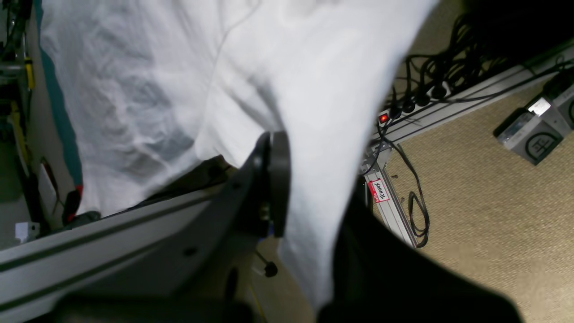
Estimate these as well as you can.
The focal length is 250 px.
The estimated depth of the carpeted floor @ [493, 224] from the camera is 69.4 centimeters.
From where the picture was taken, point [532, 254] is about 65.6 centimeters away.
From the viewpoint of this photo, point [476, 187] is 70.1 centimeters away.
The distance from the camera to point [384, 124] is 79.2 centimeters.
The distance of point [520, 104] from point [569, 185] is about 22.8 centimeters.
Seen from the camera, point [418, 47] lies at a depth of 72.6 centimeters.
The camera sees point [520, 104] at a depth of 62.0 centimeters.
